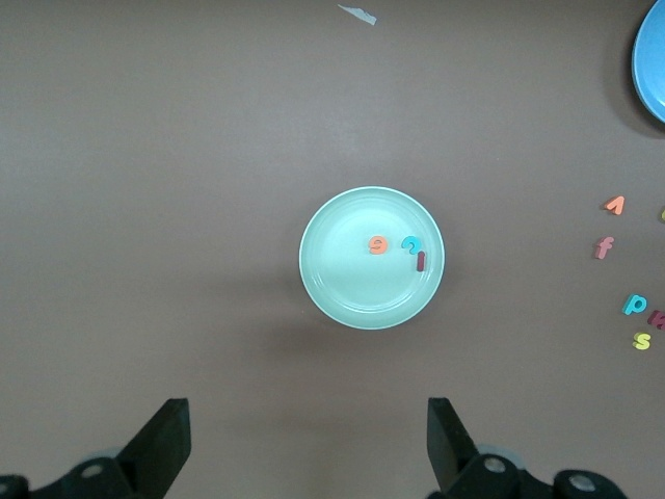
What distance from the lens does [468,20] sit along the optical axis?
52.7 cm

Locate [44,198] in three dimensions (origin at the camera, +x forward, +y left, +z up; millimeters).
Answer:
(559, 409, 79)

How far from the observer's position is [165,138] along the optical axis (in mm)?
548

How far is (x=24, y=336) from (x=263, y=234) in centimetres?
38.8

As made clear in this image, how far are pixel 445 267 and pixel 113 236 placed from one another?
0.47 m

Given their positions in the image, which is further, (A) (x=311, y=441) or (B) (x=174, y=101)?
(A) (x=311, y=441)

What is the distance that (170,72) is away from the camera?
0.54 metres

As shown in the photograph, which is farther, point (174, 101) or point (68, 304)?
point (68, 304)

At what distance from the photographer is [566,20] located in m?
0.53

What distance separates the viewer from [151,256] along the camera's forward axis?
572 mm

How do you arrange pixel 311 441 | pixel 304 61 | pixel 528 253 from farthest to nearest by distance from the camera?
pixel 311 441 > pixel 528 253 > pixel 304 61

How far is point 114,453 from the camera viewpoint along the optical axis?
2.023 feet

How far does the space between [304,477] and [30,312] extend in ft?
1.57

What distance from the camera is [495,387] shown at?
1.976 feet

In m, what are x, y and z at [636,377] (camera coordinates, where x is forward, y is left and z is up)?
(0.601, -0.453, -0.186)

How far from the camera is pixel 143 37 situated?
1.736 feet

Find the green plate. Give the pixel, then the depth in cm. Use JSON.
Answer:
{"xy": [343, 286], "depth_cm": 57.1}

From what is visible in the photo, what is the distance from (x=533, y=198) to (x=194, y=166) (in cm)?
47.3
